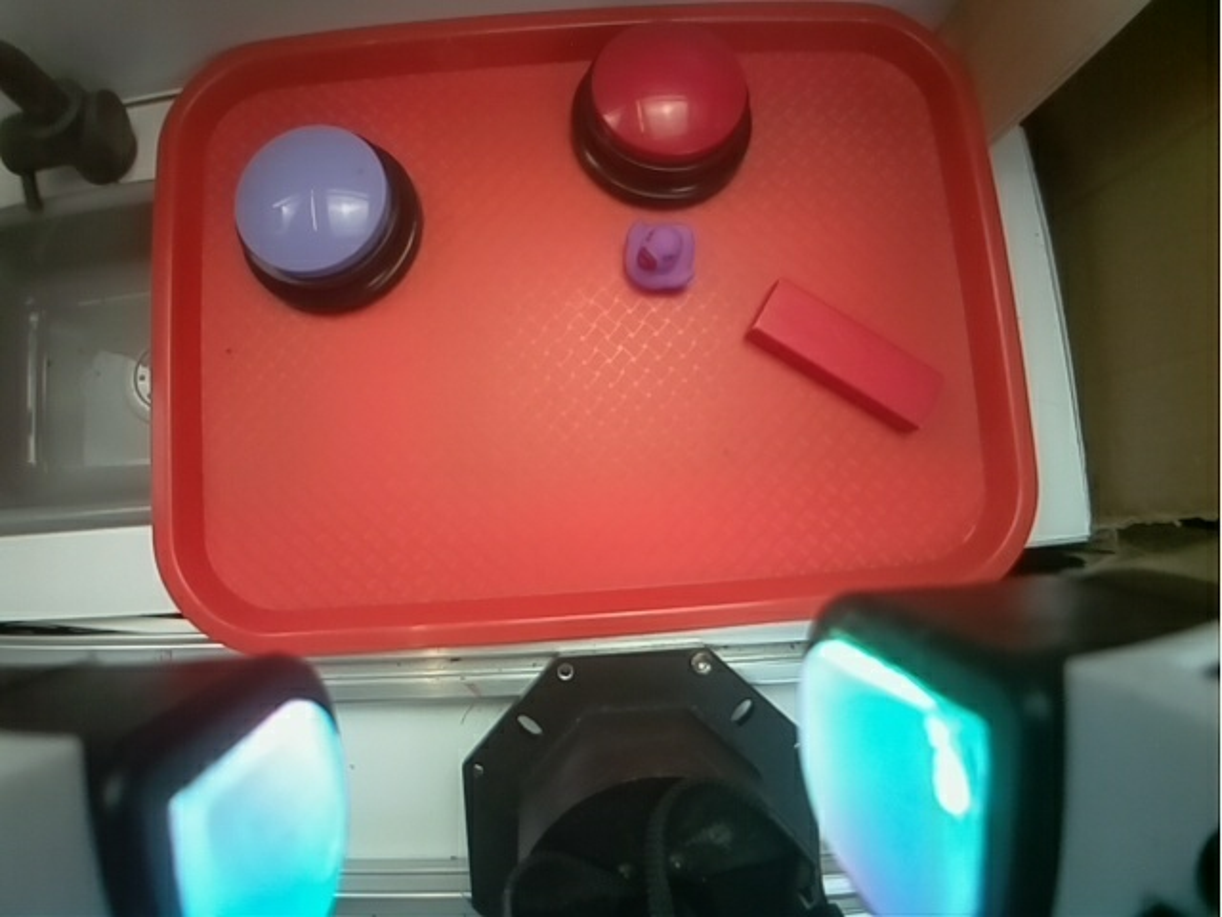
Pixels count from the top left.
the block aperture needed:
3 centimetres
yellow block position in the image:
Yellow block not visible
